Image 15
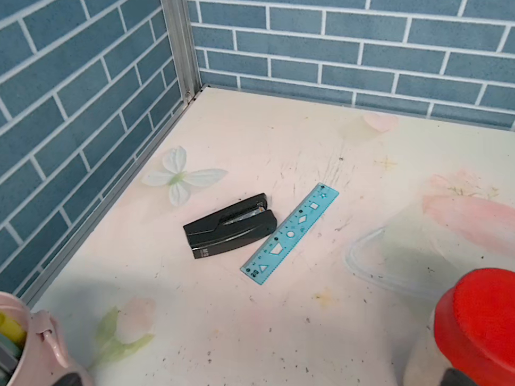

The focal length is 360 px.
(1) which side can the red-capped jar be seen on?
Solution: right
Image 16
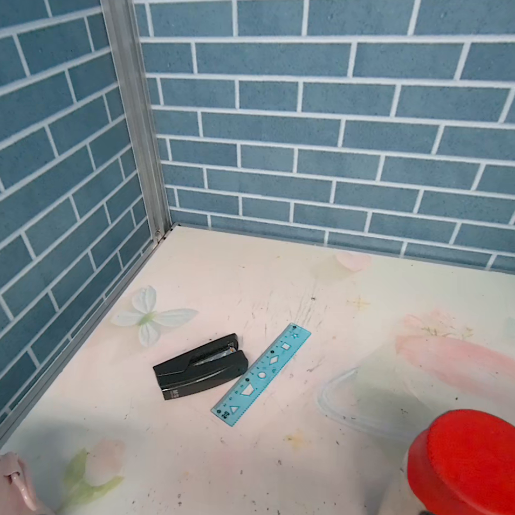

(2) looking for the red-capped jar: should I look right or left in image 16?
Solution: right
